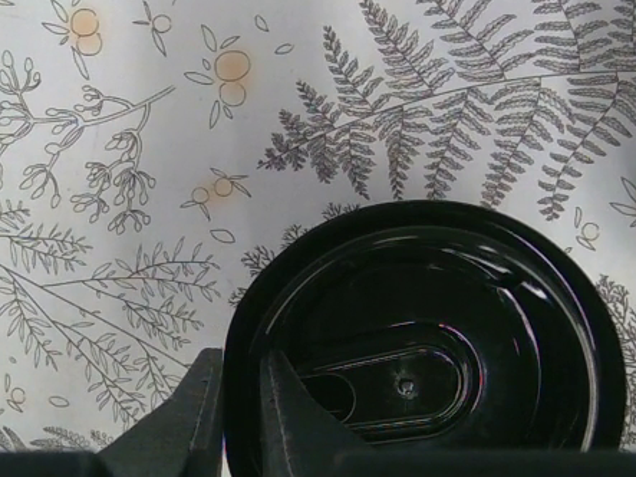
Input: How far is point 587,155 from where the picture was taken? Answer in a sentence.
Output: Along the camera's viewing axis, point 587,155 is 22.3 cm out.
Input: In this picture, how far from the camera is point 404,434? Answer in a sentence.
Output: The camera sees point 404,434 at a depth of 15.7 cm.
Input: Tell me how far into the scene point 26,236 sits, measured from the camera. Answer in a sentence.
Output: From where the picture was taken, point 26,236 is about 22.4 cm away.
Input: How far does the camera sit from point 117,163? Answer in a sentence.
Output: Seen from the camera, point 117,163 lies at a depth of 22.4 cm.
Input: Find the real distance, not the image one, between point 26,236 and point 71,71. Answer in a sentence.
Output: The actual distance between point 26,236 and point 71,71 is close to 6.4 cm.
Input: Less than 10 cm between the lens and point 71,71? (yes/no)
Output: no
